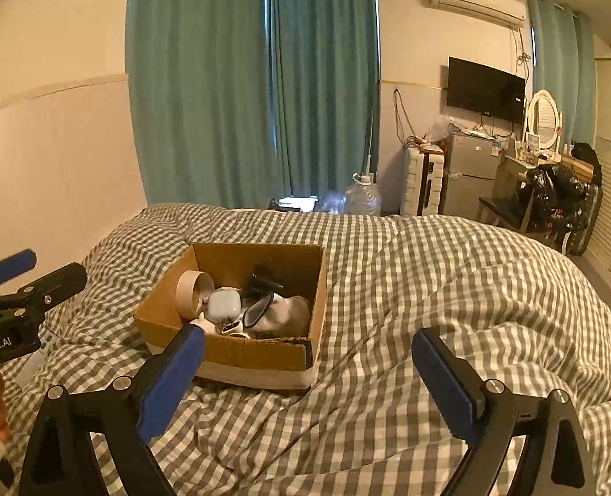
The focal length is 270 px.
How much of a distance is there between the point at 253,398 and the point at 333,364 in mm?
115

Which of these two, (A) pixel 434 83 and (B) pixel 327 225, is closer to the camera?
(B) pixel 327 225

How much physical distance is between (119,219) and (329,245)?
0.767 meters

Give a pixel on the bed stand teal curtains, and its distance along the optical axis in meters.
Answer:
(231,89), 1.502 meters

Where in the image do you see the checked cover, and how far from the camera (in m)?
[419, 300], 0.356 m

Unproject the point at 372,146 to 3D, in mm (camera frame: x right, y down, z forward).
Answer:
(581, -888, 2194)

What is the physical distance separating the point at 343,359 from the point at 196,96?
144.6cm

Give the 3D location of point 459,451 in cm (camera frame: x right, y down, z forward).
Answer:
(11.2, 14.8, 13.1)

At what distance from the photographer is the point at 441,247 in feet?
1.399

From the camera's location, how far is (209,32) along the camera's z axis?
1.129 m

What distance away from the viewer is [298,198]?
257.1 cm

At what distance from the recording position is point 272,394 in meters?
0.293

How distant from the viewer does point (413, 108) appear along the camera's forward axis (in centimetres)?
189.7

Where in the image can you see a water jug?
(362,197)

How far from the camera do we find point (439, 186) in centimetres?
175.6

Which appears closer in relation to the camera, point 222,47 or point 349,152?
point 222,47

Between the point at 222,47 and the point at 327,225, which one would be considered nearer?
the point at 327,225

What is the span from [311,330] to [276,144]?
2.390m

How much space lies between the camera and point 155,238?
0.549m

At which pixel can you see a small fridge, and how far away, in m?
(472,173), 1.666 m

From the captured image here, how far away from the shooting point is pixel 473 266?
1.180 feet
